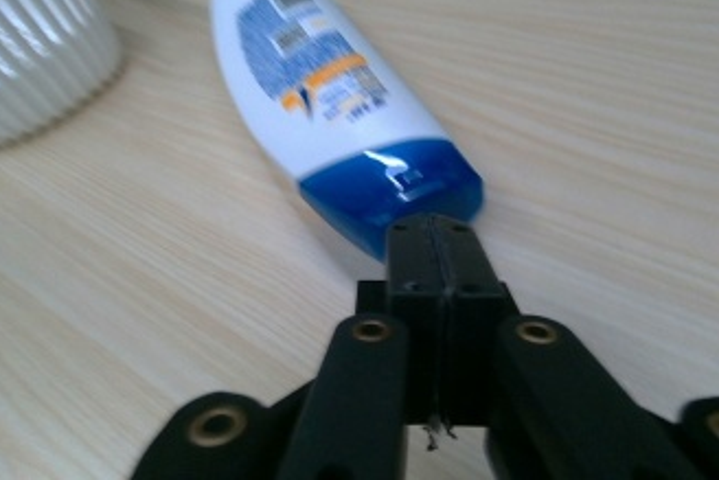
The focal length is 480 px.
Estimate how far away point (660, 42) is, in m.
0.210
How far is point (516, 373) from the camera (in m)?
0.062
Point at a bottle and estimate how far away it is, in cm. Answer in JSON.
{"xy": [345, 128], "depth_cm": 15.8}
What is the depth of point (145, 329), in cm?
16.5
